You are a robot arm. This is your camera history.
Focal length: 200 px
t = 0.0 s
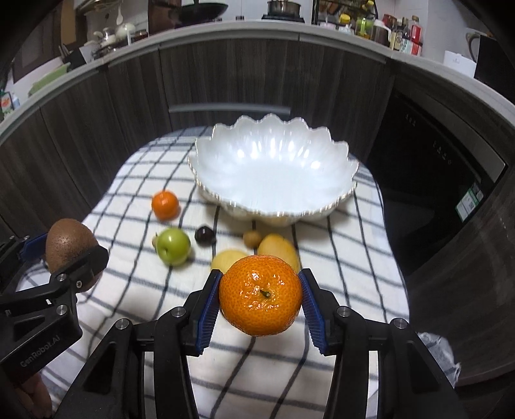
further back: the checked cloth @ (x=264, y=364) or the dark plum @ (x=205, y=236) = the dark plum
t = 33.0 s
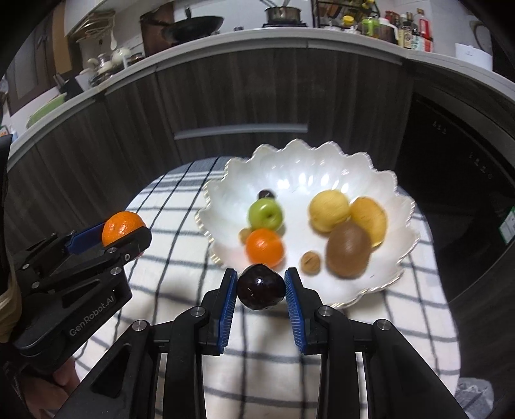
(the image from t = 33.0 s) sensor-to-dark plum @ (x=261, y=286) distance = 4.3 inches
